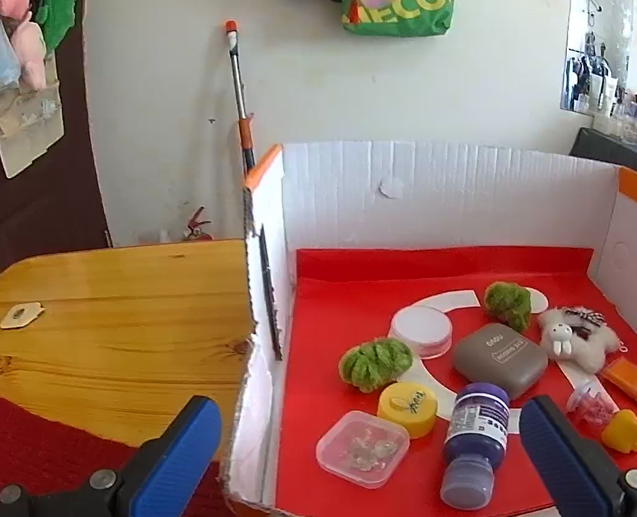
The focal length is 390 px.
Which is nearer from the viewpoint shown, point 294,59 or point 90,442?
point 90,442

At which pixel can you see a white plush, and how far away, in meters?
(579, 338), 0.197 meters

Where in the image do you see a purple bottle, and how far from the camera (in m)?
(475, 436), 0.132 m

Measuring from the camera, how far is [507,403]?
15.1 centimetres

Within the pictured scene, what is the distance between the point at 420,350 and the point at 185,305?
18.2 cm

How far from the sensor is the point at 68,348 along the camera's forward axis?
246 millimetres

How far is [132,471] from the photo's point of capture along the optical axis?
0.069 meters

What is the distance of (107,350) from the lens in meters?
0.244

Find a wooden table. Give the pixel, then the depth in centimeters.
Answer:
(106,314), 28.4 centimeters

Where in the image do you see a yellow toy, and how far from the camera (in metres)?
[622,430], 0.128 metres

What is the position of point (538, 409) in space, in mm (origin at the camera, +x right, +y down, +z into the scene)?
(59, 41, 86)

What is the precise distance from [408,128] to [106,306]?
1.125 metres

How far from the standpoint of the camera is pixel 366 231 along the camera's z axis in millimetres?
281

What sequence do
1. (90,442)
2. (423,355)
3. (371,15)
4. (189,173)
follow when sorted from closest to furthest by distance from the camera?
(90,442) < (423,355) < (371,15) < (189,173)

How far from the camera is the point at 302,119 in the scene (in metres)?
1.213

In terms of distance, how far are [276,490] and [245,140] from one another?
1.125 metres

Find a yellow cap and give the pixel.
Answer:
(408, 408)

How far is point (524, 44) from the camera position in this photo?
100.4 centimetres

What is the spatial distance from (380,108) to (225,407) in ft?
3.805

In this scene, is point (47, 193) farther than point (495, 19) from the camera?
Yes

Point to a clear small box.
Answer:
(362,449)

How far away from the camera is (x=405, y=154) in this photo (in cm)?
25.8

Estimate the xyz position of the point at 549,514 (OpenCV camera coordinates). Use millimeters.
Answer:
(92, 105, 111)
